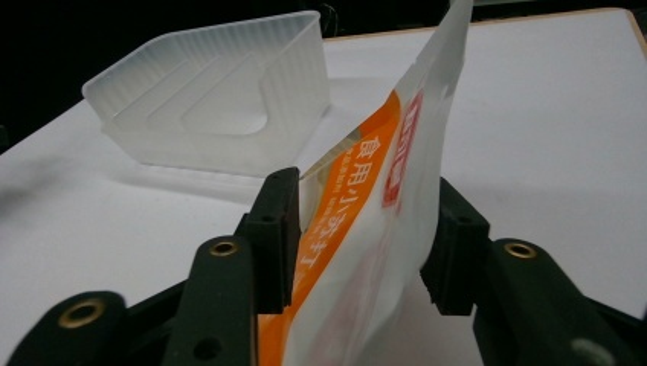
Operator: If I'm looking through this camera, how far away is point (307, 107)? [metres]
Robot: The camera is separated from point (307, 107) by 0.303 metres.
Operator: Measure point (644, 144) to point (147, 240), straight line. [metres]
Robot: The real-world distance between point (644, 144) and point (147, 240) is approximately 0.377 metres.
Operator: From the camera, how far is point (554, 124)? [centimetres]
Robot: The range from the camera to point (554, 124) is 25.3 centimetres.
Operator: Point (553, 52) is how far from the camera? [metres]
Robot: The camera is separated from point (553, 52) by 0.322 metres.
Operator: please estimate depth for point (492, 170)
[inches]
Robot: The distance between the lens and point (492, 170) is 9.3 inches.
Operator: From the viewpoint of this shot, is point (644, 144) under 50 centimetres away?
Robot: Yep
